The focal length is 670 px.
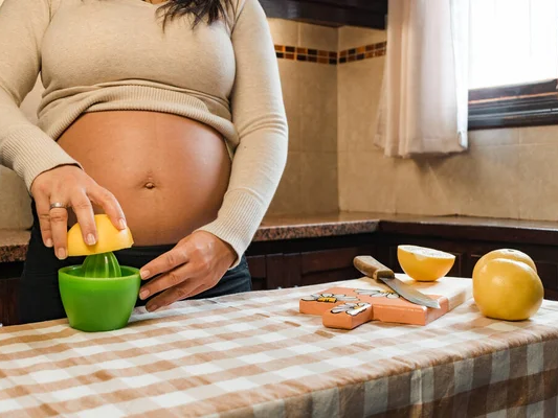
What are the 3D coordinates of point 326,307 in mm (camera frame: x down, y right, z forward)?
(130, 62, 882)

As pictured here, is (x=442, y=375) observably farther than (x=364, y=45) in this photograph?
No

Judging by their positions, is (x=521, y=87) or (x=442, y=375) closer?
(x=442, y=375)

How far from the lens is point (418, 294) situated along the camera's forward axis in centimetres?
90

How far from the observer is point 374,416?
2.10 ft

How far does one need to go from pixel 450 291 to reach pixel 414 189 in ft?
5.15

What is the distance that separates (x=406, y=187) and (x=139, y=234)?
1.59 metres

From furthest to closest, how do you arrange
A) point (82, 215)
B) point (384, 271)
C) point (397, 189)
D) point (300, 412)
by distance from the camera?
point (397, 189), point (384, 271), point (82, 215), point (300, 412)

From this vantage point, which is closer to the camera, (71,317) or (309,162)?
(71,317)

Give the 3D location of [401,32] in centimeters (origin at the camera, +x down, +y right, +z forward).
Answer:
(-61, 43, 233)

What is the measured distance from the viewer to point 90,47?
111 cm

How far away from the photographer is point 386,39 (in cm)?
252

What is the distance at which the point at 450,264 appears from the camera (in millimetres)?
1023

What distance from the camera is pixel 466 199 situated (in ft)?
7.60

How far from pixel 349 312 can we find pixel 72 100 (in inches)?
24.1

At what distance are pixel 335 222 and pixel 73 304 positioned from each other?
4.44 ft

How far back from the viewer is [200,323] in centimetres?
85

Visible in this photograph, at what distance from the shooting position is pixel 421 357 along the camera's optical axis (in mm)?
689

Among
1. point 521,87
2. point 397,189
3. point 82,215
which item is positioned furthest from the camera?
point 397,189

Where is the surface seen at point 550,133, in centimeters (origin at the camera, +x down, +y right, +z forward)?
(-23, 83, 205)

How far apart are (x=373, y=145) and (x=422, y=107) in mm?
467

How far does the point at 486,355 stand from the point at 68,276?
501mm

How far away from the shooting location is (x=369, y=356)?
0.70 m
